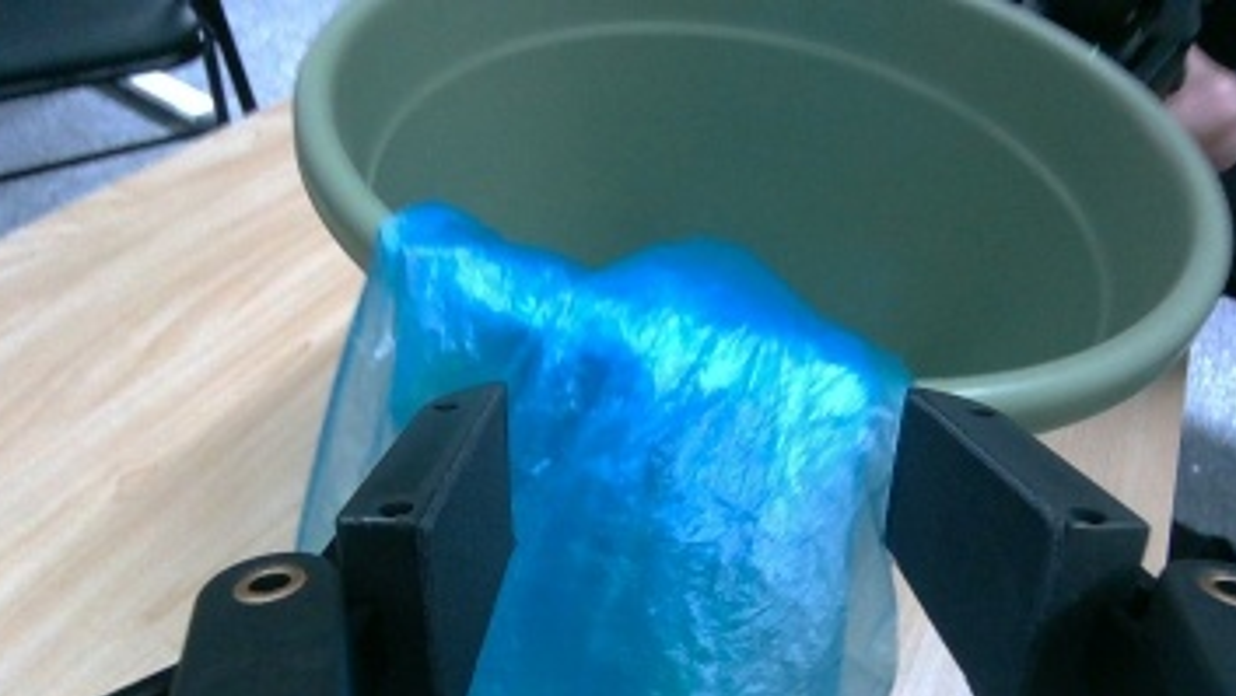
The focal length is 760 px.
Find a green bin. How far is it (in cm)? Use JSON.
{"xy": [768, 159], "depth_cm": 28.1}
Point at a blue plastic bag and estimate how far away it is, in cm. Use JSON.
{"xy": [646, 526], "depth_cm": 11.6}
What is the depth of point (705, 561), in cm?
10.5
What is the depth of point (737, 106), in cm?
27.5
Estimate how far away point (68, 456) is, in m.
0.329
